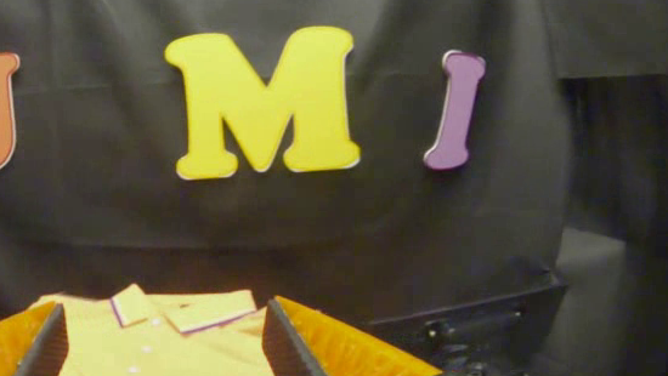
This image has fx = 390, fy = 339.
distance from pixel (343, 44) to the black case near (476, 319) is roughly 61.7 cm
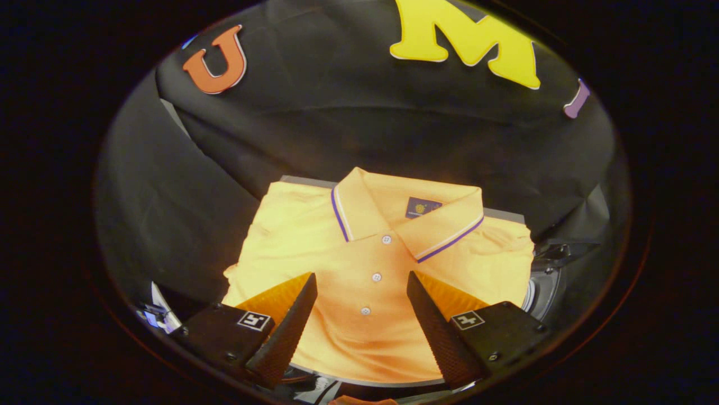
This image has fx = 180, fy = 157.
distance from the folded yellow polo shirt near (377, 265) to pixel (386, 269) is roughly 1.0 cm
